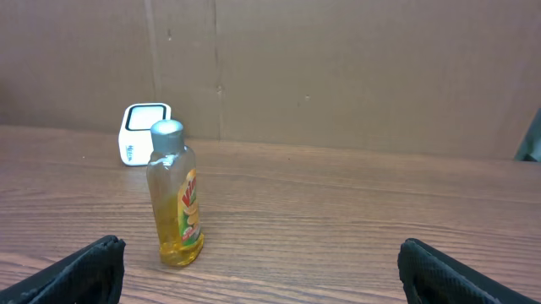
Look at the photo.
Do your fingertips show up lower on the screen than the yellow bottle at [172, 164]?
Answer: Yes
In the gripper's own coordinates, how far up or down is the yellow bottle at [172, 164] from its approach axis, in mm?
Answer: Down: 53mm
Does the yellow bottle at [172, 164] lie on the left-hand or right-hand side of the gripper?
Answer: Left
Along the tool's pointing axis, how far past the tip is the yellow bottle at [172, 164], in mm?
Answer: 168mm
